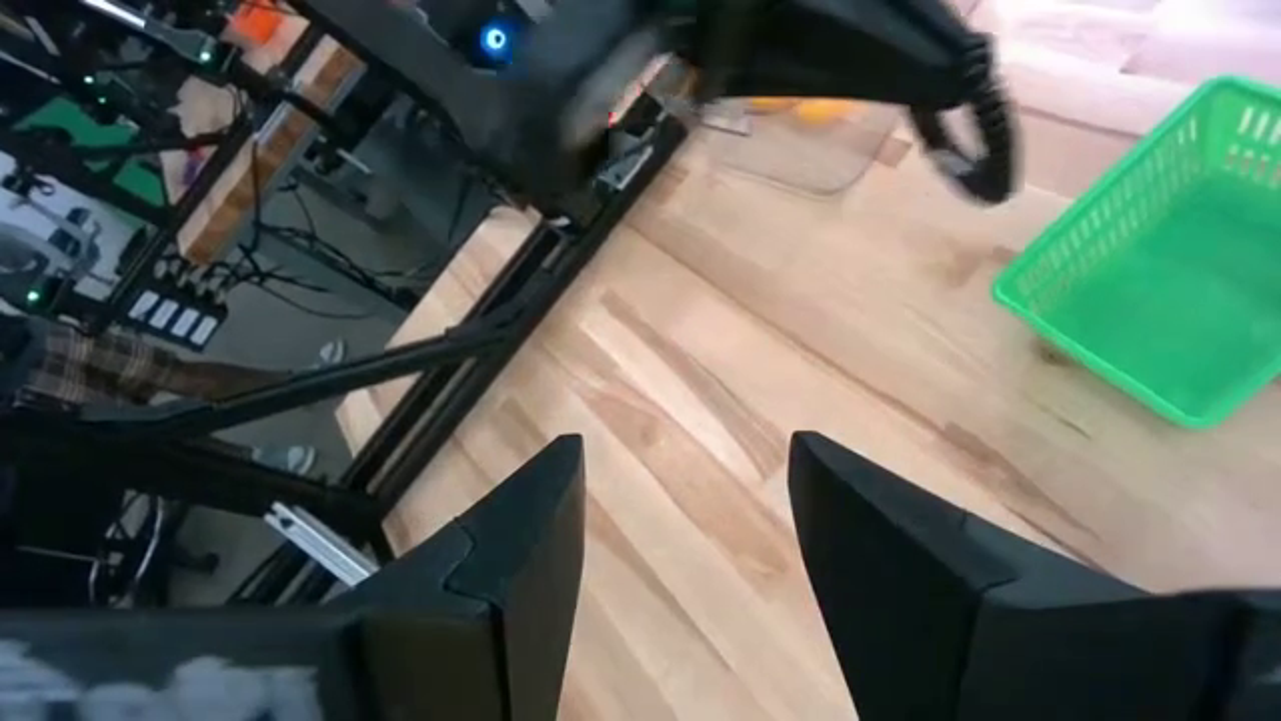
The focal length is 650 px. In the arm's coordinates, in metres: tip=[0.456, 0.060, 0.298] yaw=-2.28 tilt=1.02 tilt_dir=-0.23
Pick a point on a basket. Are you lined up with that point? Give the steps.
Basket: pixel (1141, 283)
Where the gripper would land if lowered vertically: (1027, 628)
Offset right in the image ≈ 0.099 m
Offset up in the image ≈ 0.168 m
Image right, in the arm's axes = (cos(yaw), sin(yaw)) = (cos(-2.28), sin(-2.28)) = (-0.651, -0.759)
Image up, in the arm's axes = (-sin(yaw), cos(yaw)) = (0.759, -0.651)
Move = offset right × image right + offset up × image up = 0.099 × (-0.651, -0.759) + 0.168 × (0.759, -0.651) = (0.063, -0.185) m
Goal = tip + move = (0.456, 0.060) + (0.063, -0.185) = (0.519, -0.125) m
Distance to move = √(0.063² + (-0.185)²) = 0.195 m
Lined up (within 0.02 m)? 0.195 ≥ 0.02, so no
